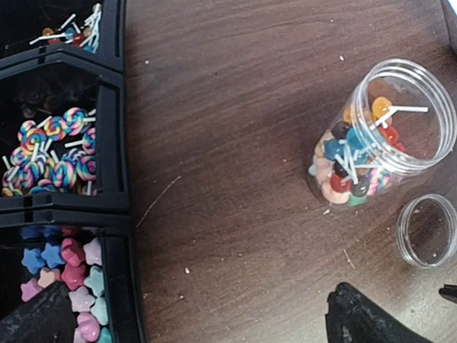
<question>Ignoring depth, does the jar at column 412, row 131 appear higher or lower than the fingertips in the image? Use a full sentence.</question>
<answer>The jar at column 412, row 131 is higher in the image.</answer>
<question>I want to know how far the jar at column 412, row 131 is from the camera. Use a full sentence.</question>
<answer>Measured from the camera, the jar at column 412, row 131 is 25.3 centimeters away.</answer>
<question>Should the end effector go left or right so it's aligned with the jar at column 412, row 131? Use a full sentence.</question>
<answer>To line up with the jar at column 412, row 131, the gripper must shift right.</answer>
